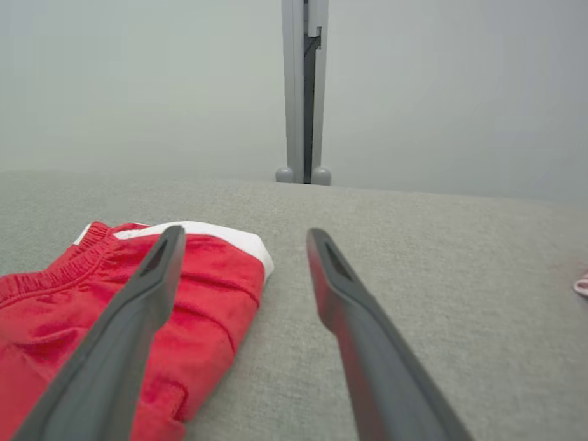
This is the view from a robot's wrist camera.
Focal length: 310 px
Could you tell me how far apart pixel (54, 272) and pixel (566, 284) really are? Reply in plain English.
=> In the real scene, pixel (54, 272) and pixel (566, 284) are separated by 345 mm, point to point.
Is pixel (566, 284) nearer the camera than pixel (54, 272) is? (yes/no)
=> No.
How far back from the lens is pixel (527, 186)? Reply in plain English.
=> Looking through the camera, pixel (527, 186) is about 619 mm away.
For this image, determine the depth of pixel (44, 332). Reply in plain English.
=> The z-distance from the camera to pixel (44, 332) is 136 mm.
